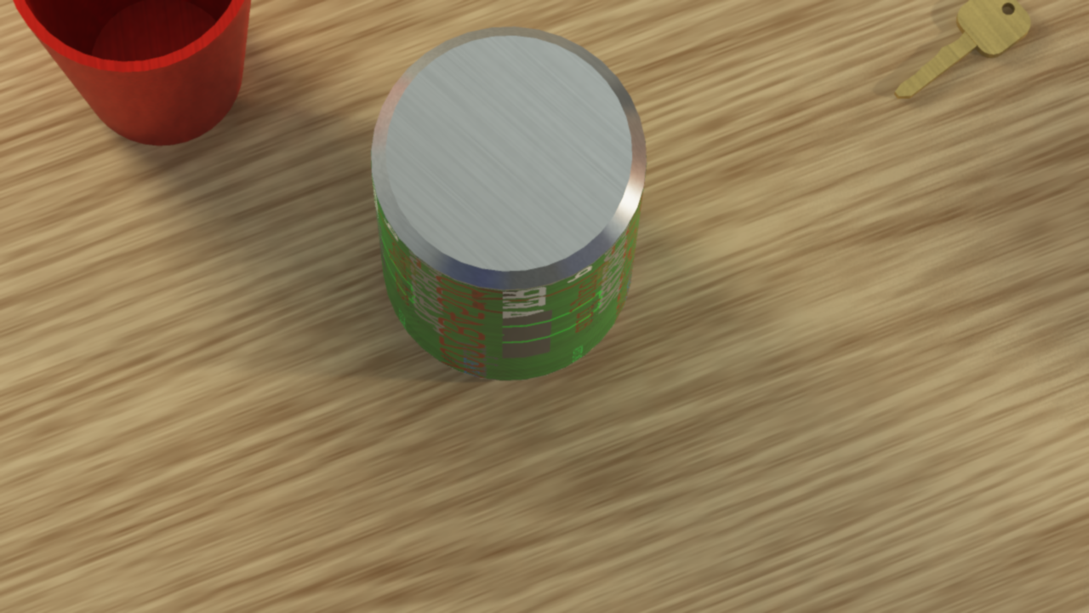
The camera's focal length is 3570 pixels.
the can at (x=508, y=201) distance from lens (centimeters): 95.0
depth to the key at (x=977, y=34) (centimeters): 107.7
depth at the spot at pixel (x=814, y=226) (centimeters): 106.4
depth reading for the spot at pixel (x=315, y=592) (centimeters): 103.4
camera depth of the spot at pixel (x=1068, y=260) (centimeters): 106.2
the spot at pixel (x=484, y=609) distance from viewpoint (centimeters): 103.3
